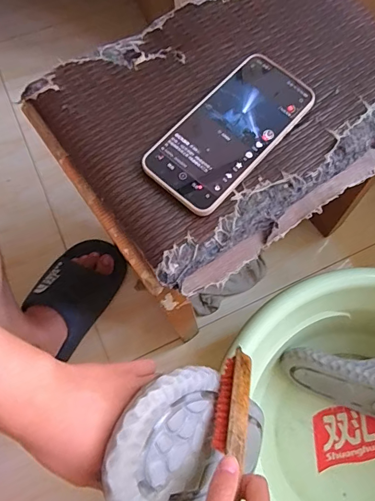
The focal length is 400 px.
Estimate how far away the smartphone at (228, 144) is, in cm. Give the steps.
Edge pixels: (285, 70), (168, 192)
Real span parallel to the image plane ≈ 15.6 cm
Span in pixels = √((285 − 168)² + (192 − 70)²) = 169 px
Depth = focal length × real span / span in pixels = 400 × 15.6 / 169 = 36.9 cm
